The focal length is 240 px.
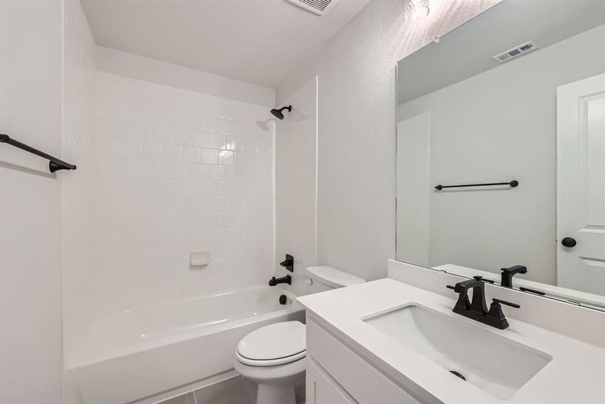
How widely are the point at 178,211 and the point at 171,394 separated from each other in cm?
132

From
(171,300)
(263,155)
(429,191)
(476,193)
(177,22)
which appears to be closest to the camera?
(476,193)

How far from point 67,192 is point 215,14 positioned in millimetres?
1349

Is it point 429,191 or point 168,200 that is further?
point 168,200

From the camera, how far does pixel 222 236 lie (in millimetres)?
2323

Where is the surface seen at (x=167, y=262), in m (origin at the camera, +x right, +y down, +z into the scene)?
(-1.17, 0.53, 2.09)

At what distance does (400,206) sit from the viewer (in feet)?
4.02

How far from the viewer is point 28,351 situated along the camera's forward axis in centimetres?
84

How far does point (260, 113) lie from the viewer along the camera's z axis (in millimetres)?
2508

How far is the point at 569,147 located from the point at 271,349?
4.85ft

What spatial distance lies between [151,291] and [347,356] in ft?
6.38

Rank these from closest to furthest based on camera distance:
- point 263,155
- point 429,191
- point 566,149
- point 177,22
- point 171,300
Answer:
point 566,149 < point 429,191 < point 177,22 < point 171,300 < point 263,155

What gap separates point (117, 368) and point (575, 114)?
89.6 inches

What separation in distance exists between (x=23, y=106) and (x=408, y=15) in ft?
5.44

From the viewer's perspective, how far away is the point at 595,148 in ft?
2.14

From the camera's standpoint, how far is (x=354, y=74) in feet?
5.02

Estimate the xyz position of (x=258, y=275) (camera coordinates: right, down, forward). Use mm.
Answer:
(-454, 751, 2481)

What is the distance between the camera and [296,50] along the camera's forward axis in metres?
1.90

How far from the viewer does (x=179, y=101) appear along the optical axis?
2.14 meters

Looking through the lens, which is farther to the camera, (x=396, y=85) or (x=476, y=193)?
(x=396, y=85)

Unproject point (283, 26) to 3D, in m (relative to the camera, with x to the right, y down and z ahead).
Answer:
(-0.13, -1.19, 1.63)

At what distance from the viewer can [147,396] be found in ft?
4.72

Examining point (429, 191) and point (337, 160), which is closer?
point (429, 191)
